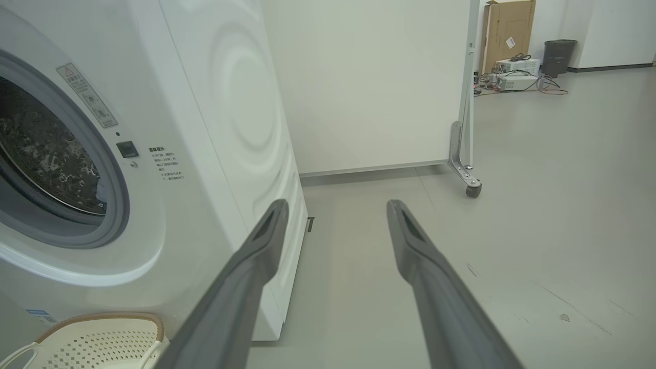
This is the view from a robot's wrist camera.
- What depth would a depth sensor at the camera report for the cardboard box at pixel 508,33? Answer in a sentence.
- The range from the camera to the cardboard box at pixel 508,33 is 271 cm.
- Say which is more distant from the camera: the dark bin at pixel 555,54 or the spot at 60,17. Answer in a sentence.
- Comparing how far the dark bin at pixel 555,54 and the spot at 60,17 are from the camera, the farther is the dark bin at pixel 555,54.
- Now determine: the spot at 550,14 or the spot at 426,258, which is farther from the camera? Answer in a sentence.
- Given the spot at 550,14 and the spot at 426,258, the farther one from the lens is the spot at 550,14.
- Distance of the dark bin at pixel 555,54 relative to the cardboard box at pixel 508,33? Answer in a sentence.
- The Euclidean distance from the cardboard box at pixel 508,33 to the dark bin at pixel 555,54 measures 60 cm.
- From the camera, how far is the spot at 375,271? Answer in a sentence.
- Looking through the camera, the spot at 375,271 is about 70 cm away.
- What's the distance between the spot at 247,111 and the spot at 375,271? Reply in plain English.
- Straight-line distance, the spot at 247,111 to the spot at 375,271: 52 cm.
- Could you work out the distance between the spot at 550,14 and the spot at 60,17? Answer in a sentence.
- The distance from the spot at 550,14 to the spot at 60,17 is 419 cm.
